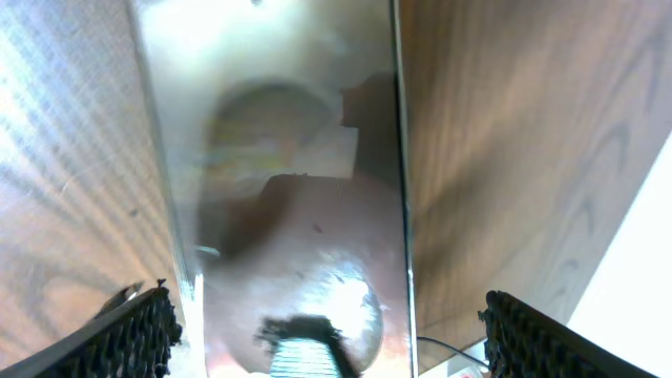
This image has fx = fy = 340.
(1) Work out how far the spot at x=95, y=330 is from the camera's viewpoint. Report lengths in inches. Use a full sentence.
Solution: From the viewpoint of this photo, the spot at x=95, y=330 is 2.7 in away.
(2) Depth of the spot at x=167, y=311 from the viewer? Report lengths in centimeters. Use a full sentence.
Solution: The z-distance from the camera to the spot at x=167, y=311 is 8.9 cm.
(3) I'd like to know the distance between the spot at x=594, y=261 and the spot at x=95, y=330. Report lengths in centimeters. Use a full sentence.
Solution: Measured point to point, the spot at x=594, y=261 and the spot at x=95, y=330 are 67.9 cm apart.
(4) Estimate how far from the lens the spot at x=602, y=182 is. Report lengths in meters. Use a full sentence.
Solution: Along the camera's viewing axis, the spot at x=602, y=182 is 0.389 m out.
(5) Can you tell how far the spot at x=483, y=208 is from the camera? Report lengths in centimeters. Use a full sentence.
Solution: The camera sees the spot at x=483, y=208 at a depth of 32.6 cm.
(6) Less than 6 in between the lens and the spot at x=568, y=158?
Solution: nope
